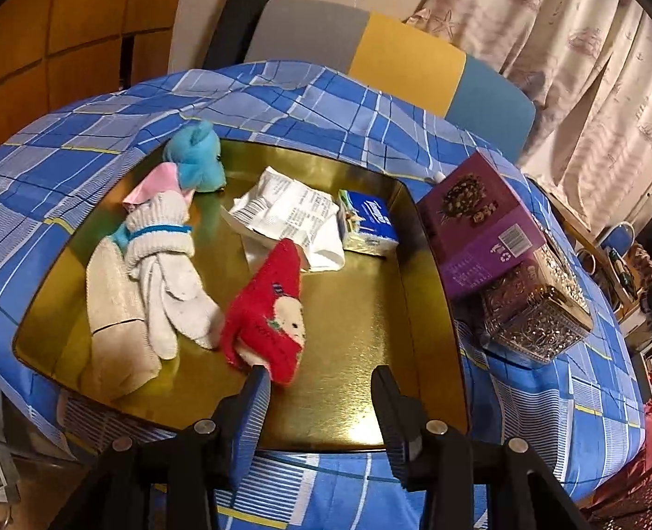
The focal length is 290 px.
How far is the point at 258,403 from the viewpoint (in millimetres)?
92

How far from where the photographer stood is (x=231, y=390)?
0.16m

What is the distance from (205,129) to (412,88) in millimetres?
896

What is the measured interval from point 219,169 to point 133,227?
117 mm

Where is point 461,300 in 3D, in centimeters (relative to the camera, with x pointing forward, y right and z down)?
(26.2, 13.5, 3.3)

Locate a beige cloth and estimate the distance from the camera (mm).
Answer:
[111, 324], 142 mm

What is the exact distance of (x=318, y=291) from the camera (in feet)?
0.77

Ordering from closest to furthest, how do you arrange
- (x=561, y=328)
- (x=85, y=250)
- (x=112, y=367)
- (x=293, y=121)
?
(x=112, y=367) → (x=85, y=250) → (x=561, y=328) → (x=293, y=121)

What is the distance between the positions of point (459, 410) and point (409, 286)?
12.9 cm

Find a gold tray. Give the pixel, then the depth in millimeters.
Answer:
(363, 343), 213 millimeters

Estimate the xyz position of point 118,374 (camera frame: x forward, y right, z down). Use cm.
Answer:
(12.6, -12.1, 6.0)

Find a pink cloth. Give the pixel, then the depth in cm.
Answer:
(154, 186), 21.3 cm

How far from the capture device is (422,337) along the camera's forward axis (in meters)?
0.21

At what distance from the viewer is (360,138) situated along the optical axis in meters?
0.50

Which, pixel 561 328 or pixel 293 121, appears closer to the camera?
pixel 561 328

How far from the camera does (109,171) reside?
0.28 meters

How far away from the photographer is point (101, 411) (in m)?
0.12

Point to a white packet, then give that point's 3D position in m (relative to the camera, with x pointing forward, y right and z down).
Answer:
[289,213], at (0.227, -0.029, -0.042)

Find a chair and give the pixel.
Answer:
(372,54)

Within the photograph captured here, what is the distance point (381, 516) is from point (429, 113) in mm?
1044

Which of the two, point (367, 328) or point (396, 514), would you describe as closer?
point (396, 514)

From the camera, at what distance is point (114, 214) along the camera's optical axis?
0.643ft

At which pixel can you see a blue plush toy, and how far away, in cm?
(198, 156), 23.2 cm
